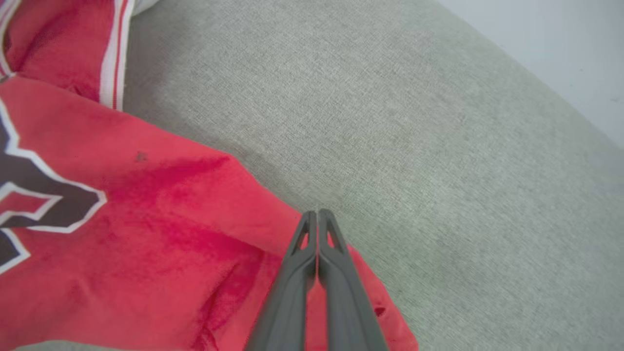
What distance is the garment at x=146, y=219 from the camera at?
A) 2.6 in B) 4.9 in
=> B
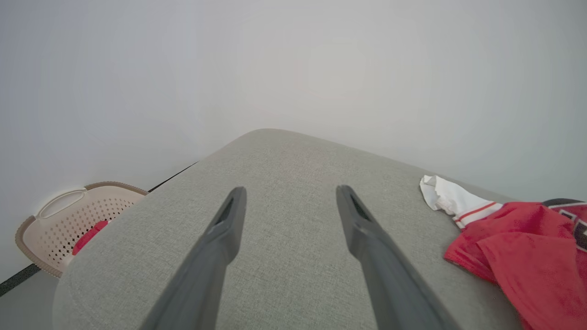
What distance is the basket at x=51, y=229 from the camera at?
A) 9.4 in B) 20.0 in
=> B
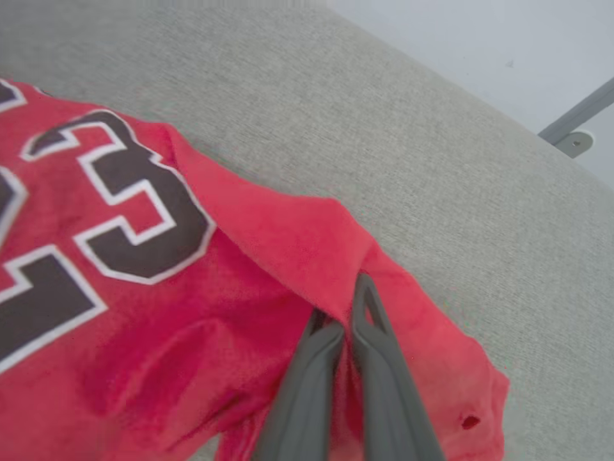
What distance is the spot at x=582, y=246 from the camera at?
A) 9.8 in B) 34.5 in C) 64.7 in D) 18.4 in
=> A
